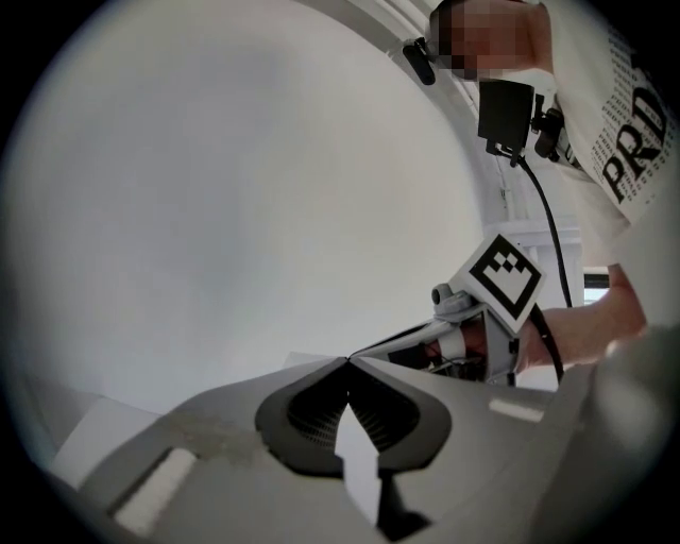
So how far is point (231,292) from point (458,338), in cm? That's roughly 32.9 cm.
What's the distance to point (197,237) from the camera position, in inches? It's about 8.5 in away.
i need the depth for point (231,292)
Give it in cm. About 25.4 cm from the camera.
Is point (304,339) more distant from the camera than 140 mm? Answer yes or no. Yes.
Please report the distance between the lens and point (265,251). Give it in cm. Looks like 28.6 cm.
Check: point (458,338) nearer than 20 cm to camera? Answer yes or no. Yes.
